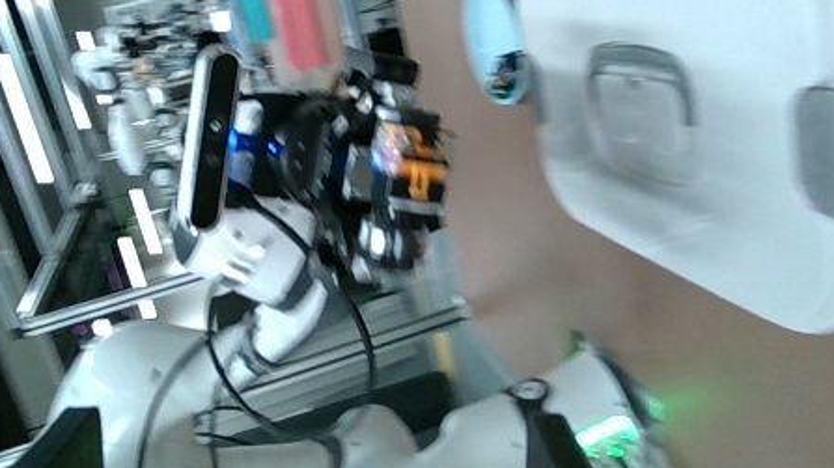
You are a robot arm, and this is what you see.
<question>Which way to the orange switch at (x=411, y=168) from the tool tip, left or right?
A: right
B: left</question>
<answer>A</answer>
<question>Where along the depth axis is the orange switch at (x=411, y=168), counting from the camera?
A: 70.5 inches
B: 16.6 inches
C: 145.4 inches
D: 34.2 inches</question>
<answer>B</answer>
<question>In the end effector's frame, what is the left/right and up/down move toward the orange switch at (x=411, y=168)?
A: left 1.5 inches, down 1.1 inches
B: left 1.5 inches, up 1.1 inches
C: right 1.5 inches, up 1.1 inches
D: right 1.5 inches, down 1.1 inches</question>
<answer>C</answer>
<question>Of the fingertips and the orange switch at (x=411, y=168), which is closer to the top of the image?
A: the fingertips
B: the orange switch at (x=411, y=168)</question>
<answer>B</answer>
